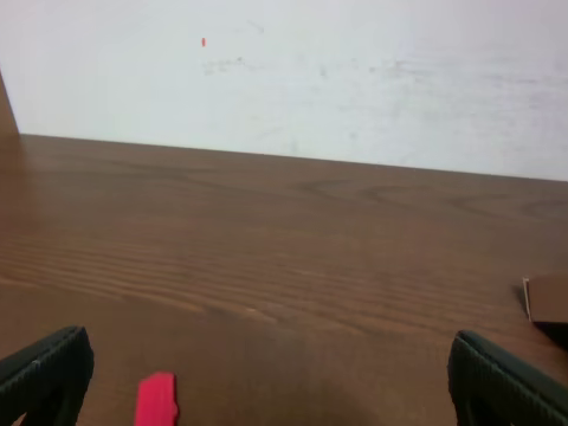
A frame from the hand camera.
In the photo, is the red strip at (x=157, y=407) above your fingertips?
no

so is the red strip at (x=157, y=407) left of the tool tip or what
yes

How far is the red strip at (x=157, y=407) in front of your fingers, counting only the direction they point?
roughly 96 mm

